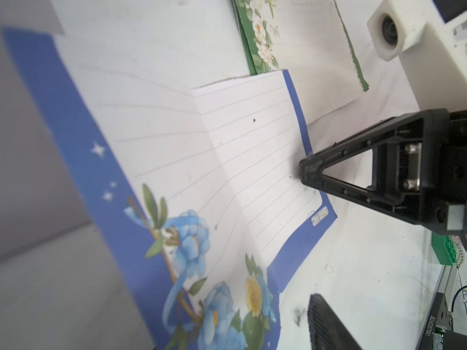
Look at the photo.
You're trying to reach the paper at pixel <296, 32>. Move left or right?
Right!

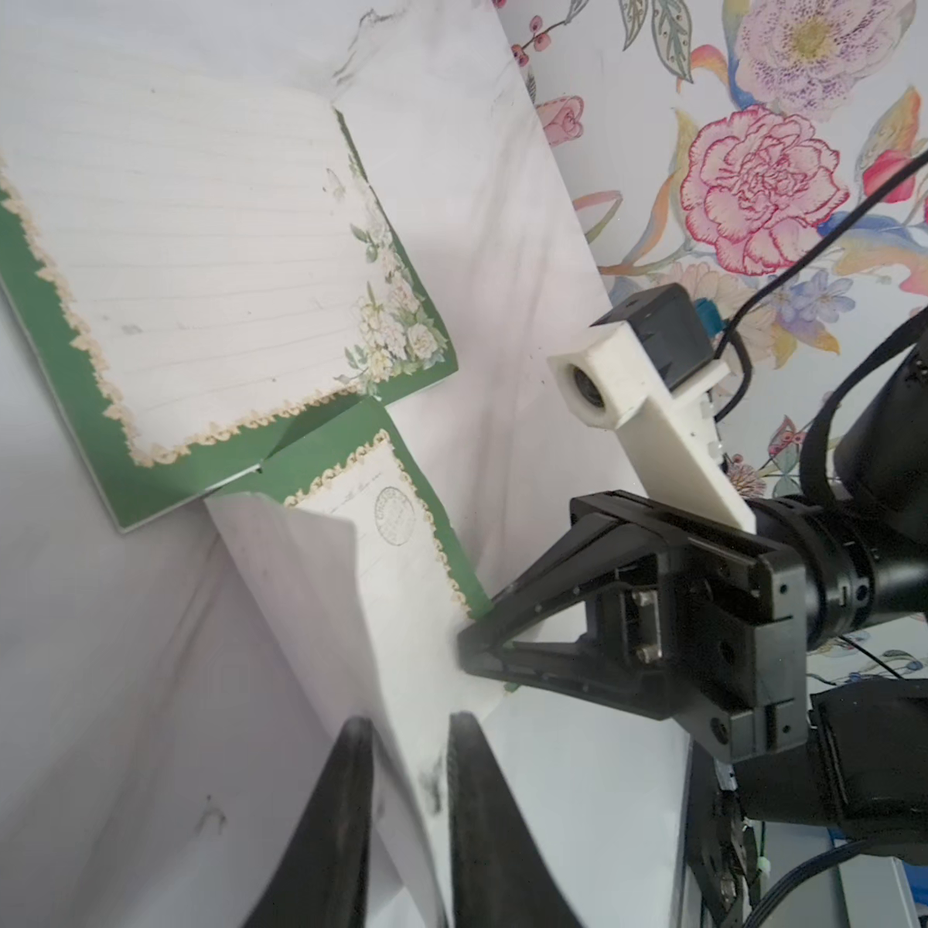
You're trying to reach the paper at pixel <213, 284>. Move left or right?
Left!

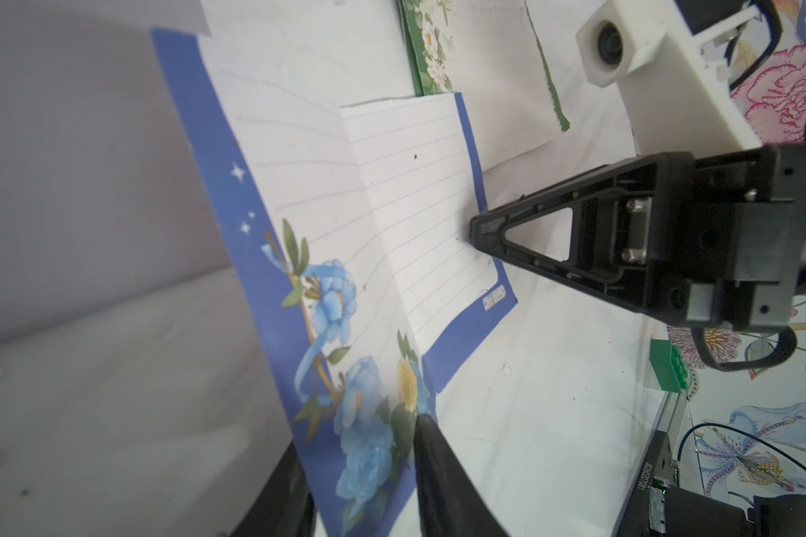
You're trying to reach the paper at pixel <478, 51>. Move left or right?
Right!

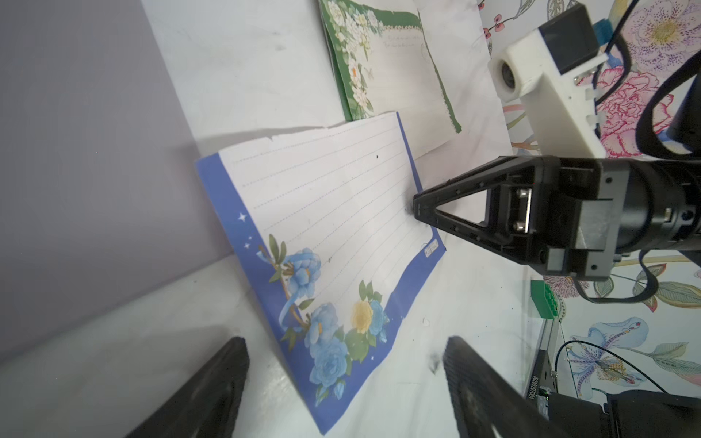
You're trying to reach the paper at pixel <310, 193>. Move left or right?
Left!

